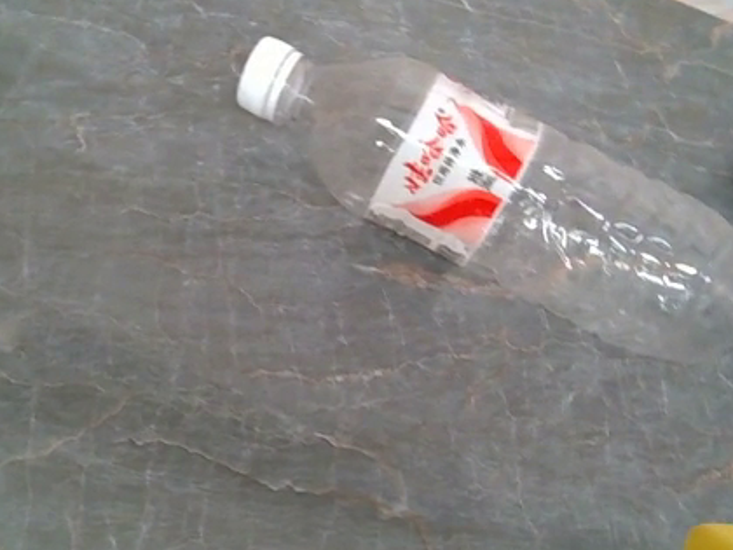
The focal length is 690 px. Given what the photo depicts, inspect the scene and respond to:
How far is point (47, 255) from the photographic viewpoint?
258 millimetres

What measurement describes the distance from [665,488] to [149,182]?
24.8 centimetres

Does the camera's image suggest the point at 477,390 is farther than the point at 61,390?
Yes

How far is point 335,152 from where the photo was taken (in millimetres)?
284

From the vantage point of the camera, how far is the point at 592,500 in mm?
268

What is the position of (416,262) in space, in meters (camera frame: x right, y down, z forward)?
(0.022, -0.005, 0.306)

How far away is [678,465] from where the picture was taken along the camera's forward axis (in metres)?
0.288

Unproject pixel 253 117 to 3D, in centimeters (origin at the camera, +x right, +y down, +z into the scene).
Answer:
(-5.4, -7.4, 32.5)

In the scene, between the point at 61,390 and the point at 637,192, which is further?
the point at 637,192

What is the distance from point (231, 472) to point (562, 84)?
0.295 m

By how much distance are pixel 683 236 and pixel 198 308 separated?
19.0 cm

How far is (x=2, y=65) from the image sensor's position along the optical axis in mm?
301

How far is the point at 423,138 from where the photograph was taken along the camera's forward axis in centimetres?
26.3

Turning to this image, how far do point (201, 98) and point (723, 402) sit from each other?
0.276 metres

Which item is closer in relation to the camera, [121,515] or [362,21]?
[121,515]

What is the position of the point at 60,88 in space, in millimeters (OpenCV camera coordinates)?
(-138, -84, 303)

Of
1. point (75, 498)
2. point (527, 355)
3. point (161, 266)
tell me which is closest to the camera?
point (75, 498)

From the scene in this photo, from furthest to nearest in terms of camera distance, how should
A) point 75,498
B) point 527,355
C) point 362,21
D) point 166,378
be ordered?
point 362,21, point 527,355, point 166,378, point 75,498

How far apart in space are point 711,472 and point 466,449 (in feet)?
0.360

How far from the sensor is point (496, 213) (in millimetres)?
269

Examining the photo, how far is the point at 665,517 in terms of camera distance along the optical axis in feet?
0.896

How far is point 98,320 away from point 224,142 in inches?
4.14

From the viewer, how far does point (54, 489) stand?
0.704 ft
